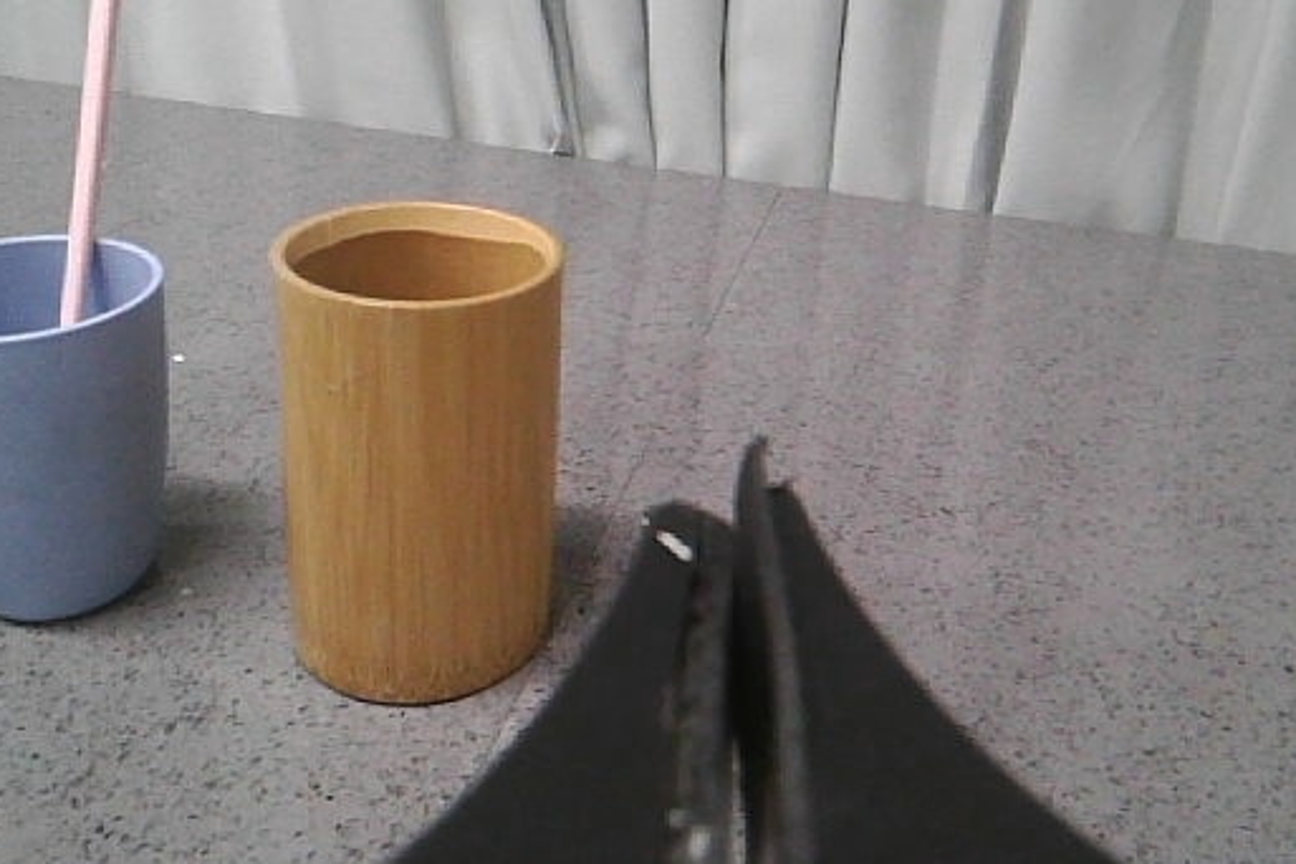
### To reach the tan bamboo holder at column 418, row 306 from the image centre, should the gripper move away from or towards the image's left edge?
towards

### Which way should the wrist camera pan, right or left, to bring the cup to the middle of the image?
left

